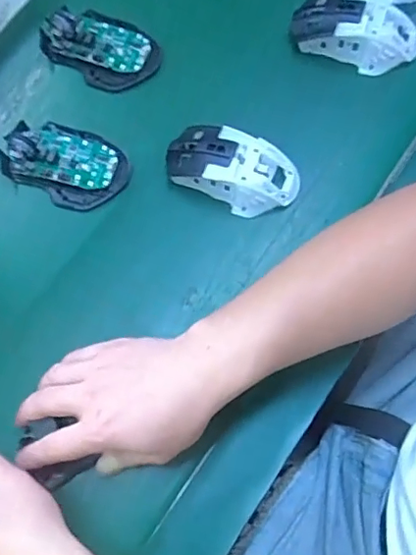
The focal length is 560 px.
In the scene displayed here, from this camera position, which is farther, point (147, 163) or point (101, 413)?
point (147, 163)

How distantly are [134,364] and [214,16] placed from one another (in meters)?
0.38

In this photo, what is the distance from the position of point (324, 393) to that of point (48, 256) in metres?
0.26

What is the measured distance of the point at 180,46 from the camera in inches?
22.43

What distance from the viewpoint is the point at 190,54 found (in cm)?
57.2

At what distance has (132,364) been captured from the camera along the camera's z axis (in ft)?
1.25

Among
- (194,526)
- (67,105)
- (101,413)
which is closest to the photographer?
(101,413)

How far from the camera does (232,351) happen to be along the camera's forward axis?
1.224ft

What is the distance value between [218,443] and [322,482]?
0.381 ft

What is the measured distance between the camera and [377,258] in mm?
387

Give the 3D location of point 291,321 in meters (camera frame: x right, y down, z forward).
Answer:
(0.056, 0.031, 0.380)

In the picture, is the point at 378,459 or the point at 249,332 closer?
the point at 249,332

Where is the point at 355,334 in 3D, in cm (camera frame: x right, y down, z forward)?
(10.5, 4.2, 40.4)

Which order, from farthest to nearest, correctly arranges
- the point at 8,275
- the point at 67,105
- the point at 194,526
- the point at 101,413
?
the point at 67,105, the point at 8,275, the point at 194,526, the point at 101,413

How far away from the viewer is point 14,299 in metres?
0.48

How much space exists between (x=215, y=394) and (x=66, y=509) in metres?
0.16

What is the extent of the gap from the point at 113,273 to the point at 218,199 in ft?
0.37

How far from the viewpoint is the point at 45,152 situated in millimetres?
516

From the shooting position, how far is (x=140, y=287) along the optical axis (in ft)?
1.59

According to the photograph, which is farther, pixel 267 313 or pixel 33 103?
pixel 33 103

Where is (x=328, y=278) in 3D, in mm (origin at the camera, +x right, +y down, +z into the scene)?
(82, 2, 388)

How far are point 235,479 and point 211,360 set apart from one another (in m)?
0.13

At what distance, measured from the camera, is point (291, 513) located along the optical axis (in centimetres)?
48.7
